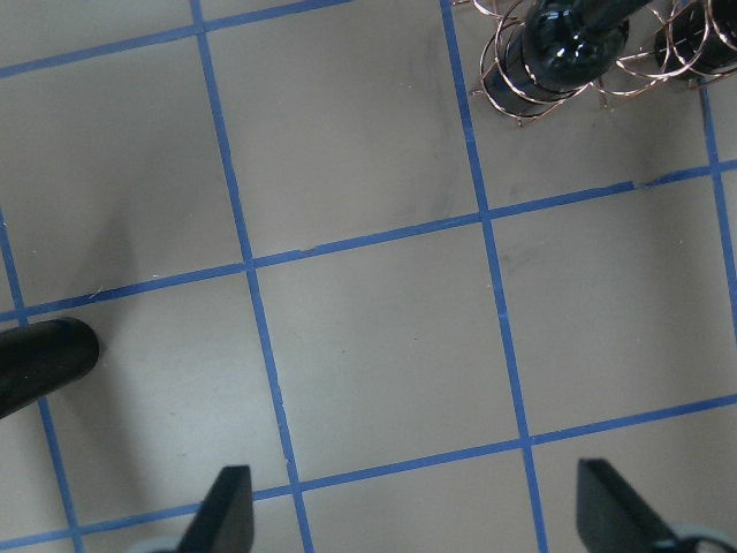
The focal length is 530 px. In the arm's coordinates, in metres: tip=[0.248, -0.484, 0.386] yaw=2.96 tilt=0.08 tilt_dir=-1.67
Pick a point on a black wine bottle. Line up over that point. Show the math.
Black wine bottle: at (569, 40)
Where the gripper would land: (386, 328)
Offset right in the picture ≈ 0.122 m
Offset up in the picture ≈ 0.212 m
Picture right, in the arm's axes = (cos(yaw), sin(yaw)) = (cos(2.96), sin(2.96)) = (-0.984, 0.181)
Picture up, in the arm's axes = (-sin(yaw), cos(yaw)) = (-0.181, -0.984)
Move = offset right × picture right + offset up × picture up = 0.122 × (-0.984, 0.181) + 0.212 × (-0.181, -0.984) = (-0.158, -0.187) m
Goal = tip + move = (0.248, -0.484) + (-0.158, -0.187) = (0.090, -0.671) m
Length of the move = √((-0.158)² + (-0.187)²) = 0.245 m
Lined up to begin with (within 0.02 m)? 0.245 ≥ 0.02, so no
